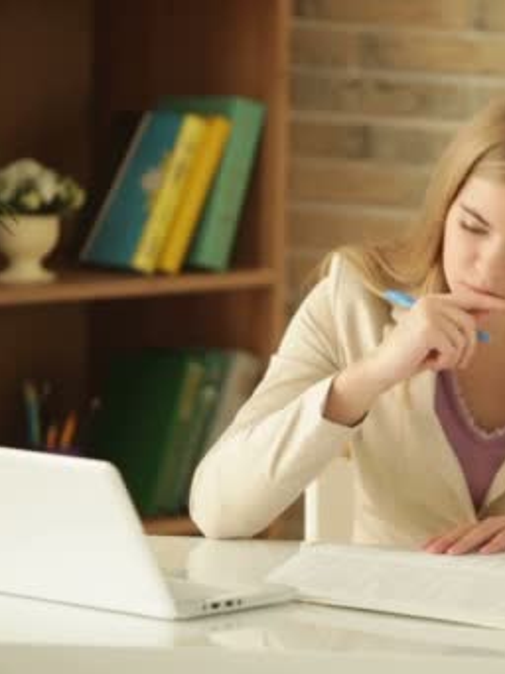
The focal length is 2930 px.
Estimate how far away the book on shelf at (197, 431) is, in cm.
525.3
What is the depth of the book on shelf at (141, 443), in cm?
528.1
